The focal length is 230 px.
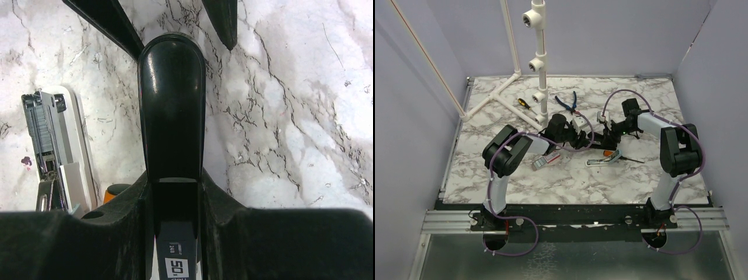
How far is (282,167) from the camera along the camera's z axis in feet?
0.554

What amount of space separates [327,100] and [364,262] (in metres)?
0.163

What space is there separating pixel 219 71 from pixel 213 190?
10.5cm

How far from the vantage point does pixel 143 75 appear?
87 millimetres

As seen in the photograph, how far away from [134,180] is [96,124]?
0.178 ft

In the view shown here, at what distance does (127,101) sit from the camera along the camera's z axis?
0.181 meters

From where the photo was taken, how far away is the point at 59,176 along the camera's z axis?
0.514 feet

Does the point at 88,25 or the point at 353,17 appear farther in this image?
the point at 88,25

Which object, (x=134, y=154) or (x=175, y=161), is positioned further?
(x=134, y=154)

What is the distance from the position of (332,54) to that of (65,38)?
20.7cm

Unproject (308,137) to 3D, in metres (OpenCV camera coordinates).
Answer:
(0.089, -0.003, 0.167)

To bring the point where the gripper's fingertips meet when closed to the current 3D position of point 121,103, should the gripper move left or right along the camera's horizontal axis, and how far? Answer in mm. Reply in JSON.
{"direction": "left", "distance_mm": 47}

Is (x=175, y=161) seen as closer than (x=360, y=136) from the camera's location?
Yes

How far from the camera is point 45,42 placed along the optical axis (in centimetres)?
18.7

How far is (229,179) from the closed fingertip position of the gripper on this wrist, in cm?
4.5

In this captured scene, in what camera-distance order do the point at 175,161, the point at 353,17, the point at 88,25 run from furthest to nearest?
the point at 88,25
the point at 353,17
the point at 175,161

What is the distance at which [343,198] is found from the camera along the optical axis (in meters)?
0.165

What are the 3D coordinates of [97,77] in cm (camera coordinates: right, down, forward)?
(-7.3, -5.2, 18.3)

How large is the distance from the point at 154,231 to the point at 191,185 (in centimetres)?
3.0

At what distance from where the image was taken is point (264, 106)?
0.557 feet

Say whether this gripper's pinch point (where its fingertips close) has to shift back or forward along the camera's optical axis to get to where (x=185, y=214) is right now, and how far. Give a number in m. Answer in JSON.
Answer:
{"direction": "back", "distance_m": 0.032}

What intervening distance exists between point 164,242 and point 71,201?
0.076 meters

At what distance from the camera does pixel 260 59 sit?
17.0 centimetres

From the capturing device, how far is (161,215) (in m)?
0.118

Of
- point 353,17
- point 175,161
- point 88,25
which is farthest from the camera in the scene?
point 88,25

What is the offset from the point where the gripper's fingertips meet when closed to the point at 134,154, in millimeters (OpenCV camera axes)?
(-37, -9, 31)

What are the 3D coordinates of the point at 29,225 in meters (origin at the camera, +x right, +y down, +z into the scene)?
(-0.023, 0.012, 0.033)
